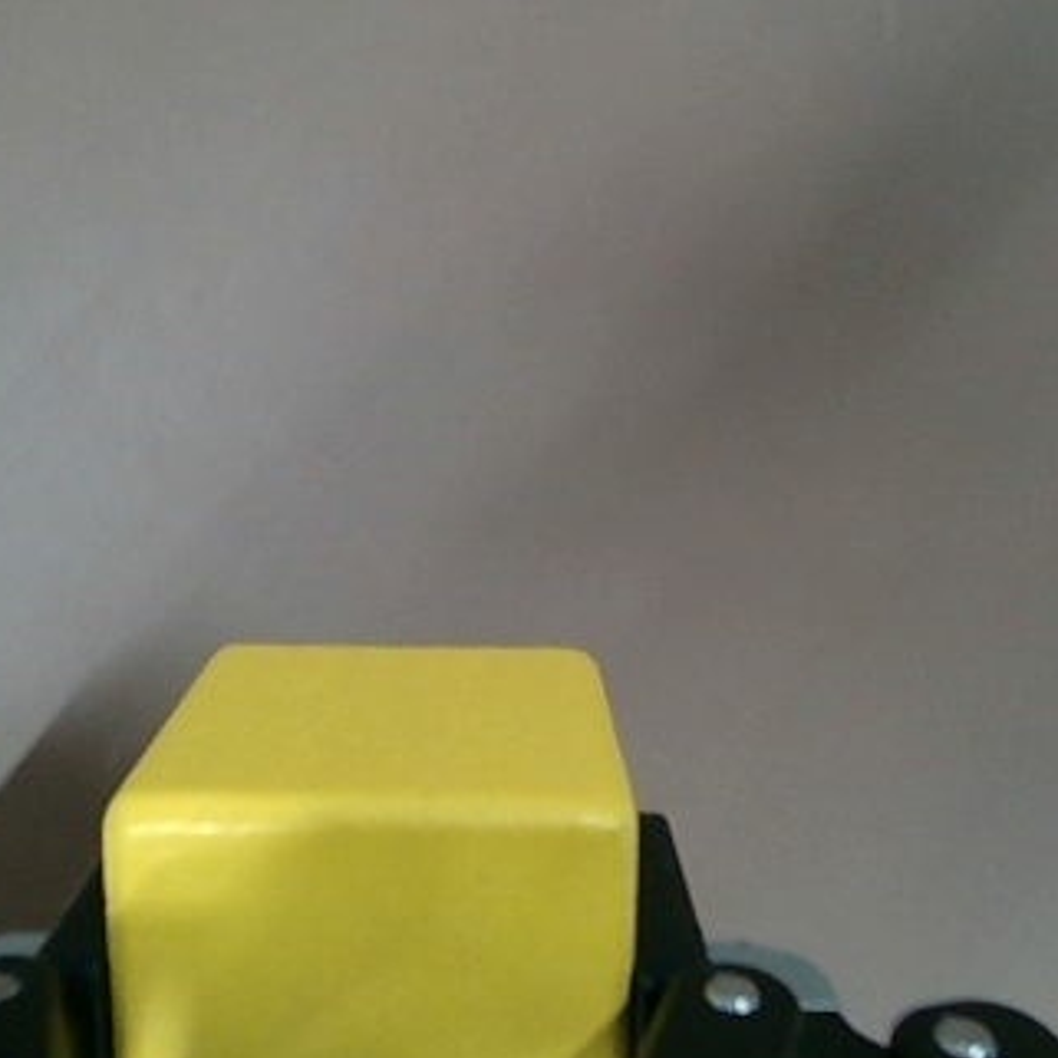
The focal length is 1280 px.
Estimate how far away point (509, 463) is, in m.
0.489
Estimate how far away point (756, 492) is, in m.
0.495
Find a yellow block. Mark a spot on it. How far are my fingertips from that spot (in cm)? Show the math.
Where the fingertips would meet: at (405, 884), depth: about 16.4 cm
Yellow block: at (367, 852), depth: about 11.9 cm
Forward = object depth - fingertip depth = 11.9 - 16.4 = -4.5 cm
Right of the fingertips: about -0.1 cm
Down from the fingertips: about -1.9 cm
Distance = sqrt(forward^2 + right^2 + down^2) = sqrt((-4.5)^2 + (-0.1)^2 + (-1.9)^2) = 4.9 cm
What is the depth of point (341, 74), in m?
0.465
